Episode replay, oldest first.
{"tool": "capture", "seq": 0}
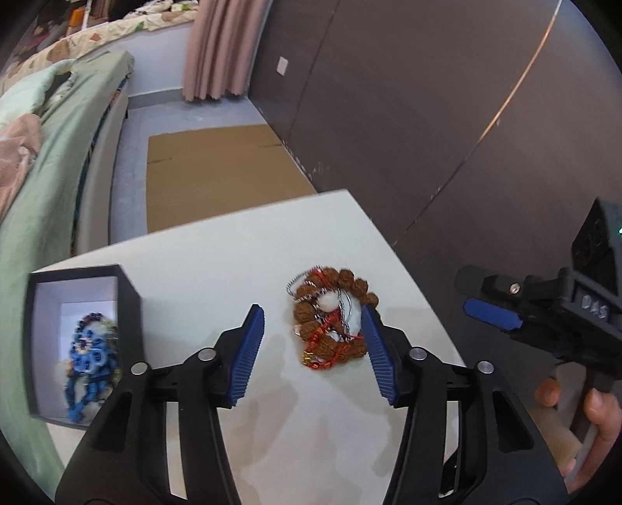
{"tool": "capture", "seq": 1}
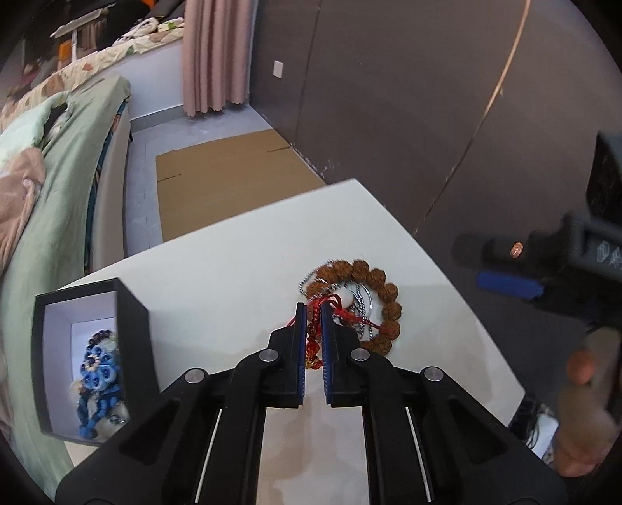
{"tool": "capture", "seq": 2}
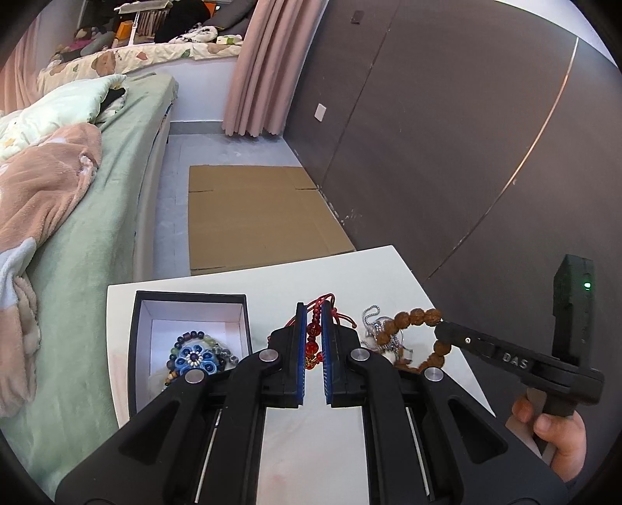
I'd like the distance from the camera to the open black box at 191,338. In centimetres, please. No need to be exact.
21 cm

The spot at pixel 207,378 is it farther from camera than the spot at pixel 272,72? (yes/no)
no

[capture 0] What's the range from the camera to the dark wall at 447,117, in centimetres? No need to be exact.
46 cm

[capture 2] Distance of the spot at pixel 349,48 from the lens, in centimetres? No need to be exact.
88 cm

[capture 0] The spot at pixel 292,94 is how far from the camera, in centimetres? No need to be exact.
99 cm

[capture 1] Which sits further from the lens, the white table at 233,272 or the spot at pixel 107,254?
the spot at pixel 107,254

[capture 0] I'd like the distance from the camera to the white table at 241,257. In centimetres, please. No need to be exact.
23 cm

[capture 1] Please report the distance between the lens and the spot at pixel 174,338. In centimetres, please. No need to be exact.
17 cm

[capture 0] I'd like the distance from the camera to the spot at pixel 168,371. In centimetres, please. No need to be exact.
7 cm

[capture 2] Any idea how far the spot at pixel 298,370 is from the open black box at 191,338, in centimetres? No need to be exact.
18 cm

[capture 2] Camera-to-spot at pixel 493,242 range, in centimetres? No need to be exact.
52 cm

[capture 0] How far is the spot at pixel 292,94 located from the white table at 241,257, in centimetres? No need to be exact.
107 cm

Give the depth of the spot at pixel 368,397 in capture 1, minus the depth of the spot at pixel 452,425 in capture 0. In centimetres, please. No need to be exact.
-12 cm

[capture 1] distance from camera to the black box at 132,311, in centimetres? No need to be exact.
14 cm

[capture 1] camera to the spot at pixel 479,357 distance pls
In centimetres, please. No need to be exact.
19 cm

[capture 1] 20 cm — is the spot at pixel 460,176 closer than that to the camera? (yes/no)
no

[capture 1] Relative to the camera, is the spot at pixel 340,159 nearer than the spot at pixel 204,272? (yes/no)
no

